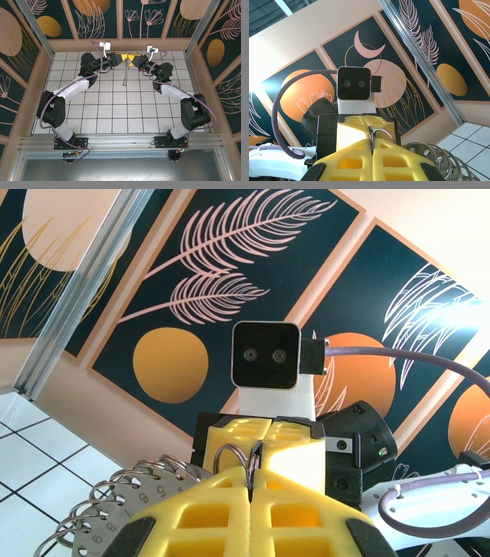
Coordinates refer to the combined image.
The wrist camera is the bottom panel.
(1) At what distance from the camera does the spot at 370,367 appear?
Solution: 66.0 centimetres
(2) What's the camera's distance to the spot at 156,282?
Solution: 67.0 centimetres
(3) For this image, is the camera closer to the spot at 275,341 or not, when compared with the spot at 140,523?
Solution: No
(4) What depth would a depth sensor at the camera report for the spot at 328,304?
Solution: 64.6 centimetres
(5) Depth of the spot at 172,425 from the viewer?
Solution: 71.9 centimetres
